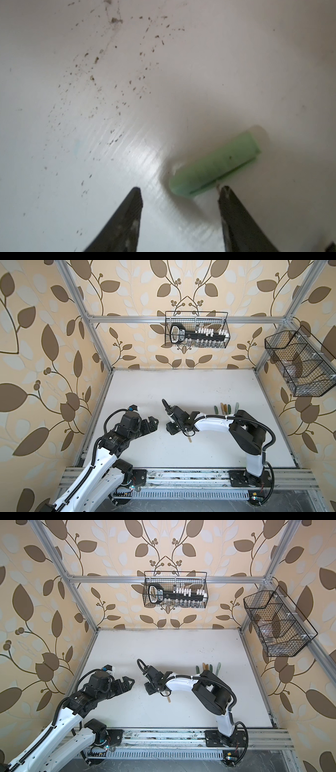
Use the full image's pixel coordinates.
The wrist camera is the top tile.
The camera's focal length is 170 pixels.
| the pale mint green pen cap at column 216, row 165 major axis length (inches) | 2.4 |
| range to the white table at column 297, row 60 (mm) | 96 |
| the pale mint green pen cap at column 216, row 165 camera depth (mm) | 101 |
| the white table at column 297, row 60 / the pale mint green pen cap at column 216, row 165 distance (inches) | 2.9 |
